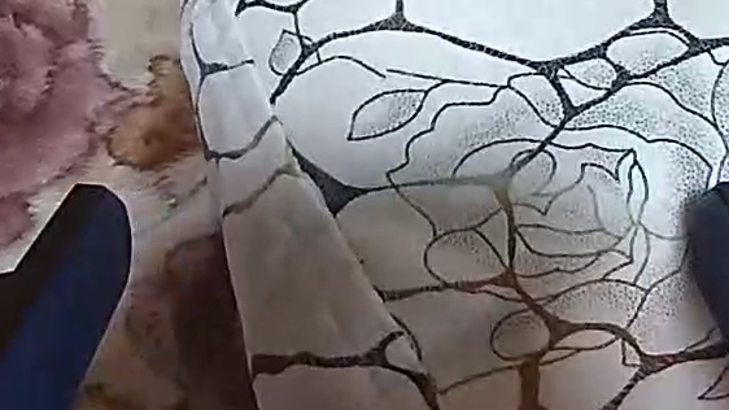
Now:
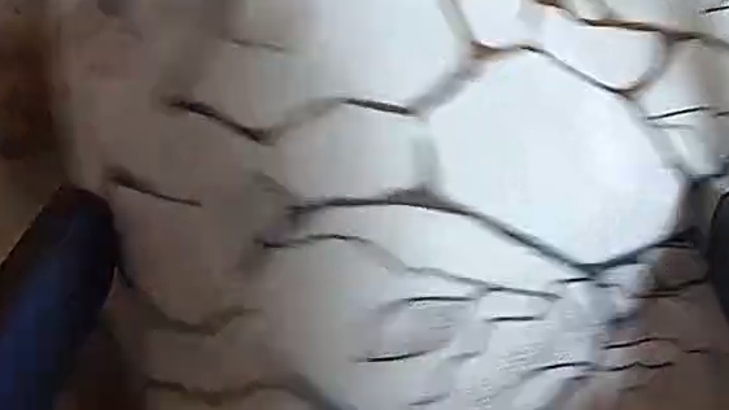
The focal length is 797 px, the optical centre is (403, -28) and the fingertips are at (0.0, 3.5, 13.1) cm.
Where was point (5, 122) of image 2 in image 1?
[145, 144]
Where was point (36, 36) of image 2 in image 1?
[175, 87]
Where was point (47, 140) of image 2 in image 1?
[182, 151]
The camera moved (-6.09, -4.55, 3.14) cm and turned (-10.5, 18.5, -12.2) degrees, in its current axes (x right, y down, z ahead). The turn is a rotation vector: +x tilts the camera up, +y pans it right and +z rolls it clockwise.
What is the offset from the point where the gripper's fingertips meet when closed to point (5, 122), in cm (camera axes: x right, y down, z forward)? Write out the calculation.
Match in image 1: (145, 144)
Lens distortion: large, but it mostly cancels out here
Without the rotation = (145, 144) rotated by (10.5, -18.5, 12.2) degrees = (-197, -85)
Parallax in y = -85 - 122 = -207 px
Pixels from centre = -85 - (-28) = -57 px
Depth = (focal length × move down - pixels from centre × move ahead) / parallax = (797 × (-4.55) - (-57) × 3.14) / (-207) = (-3626.35 - (-178.98)) / (-207) = -3447.37 / (-207) = 16.7 cm
Right of the camera ≈ -9.3 cm
Down from the camera ≈ 3.5 cm
From the fingertips = (right, down, depth) - fingertips = (-9.3, 3.5, 16.7) - (0.0, 3.5, 13.1) = (-9.3, 0.0, 3.6) cm
Between the fingers? no
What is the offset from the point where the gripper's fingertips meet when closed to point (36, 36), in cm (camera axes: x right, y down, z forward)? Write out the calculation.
Match in image 1: (175, 87)
Lens distortion: too large to triangulate
Depth ≈ 18.0 cm
Right of the camera ≈ -9.0 cm
Down from the camera ≈ 1.6 cm
From the fingertips = (right, down, depth) - fingertips = (-9.0, 1.6, 18.0) - (0.0, 3.5, 13.1) = (-9.0, -1.9, 4.9) cm
Between the fingers? no
